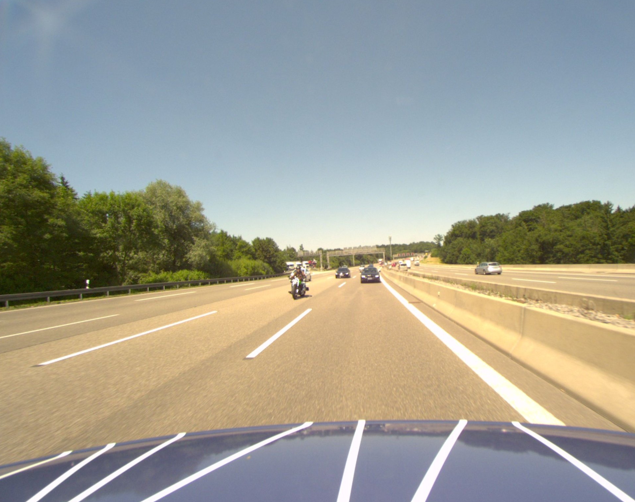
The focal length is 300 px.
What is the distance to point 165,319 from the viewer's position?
1129 centimetres

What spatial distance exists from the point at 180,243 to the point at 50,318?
116 ft

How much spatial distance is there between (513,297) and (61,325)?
573 inches

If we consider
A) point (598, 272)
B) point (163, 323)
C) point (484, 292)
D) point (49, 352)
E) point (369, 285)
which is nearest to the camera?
point (49, 352)

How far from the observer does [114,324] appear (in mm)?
10897

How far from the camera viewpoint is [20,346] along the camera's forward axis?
26.9 ft

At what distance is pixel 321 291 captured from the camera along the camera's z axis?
20.2 m

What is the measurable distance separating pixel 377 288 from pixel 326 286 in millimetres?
5993

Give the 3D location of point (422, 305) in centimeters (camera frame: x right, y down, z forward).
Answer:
(414, 211, 1104)

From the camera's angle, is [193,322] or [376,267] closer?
[193,322]

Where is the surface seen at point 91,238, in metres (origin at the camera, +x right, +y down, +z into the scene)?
(-19.36, -0.94, 29.91)

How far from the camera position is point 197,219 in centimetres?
4867

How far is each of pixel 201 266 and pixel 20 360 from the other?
4338 centimetres

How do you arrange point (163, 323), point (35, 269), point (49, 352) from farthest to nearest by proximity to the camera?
1. point (35, 269)
2. point (163, 323)
3. point (49, 352)

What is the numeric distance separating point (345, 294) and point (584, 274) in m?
22.4

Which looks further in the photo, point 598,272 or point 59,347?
point 598,272

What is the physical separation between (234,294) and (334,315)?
12.6 metres

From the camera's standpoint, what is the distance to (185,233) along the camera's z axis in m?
48.6

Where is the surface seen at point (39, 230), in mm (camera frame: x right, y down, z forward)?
(-19665, -1284, 25276)

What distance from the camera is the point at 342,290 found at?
20.5 meters

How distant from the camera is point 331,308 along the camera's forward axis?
11832 mm

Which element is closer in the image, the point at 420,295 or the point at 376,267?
the point at 420,295

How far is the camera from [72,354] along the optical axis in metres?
7.03
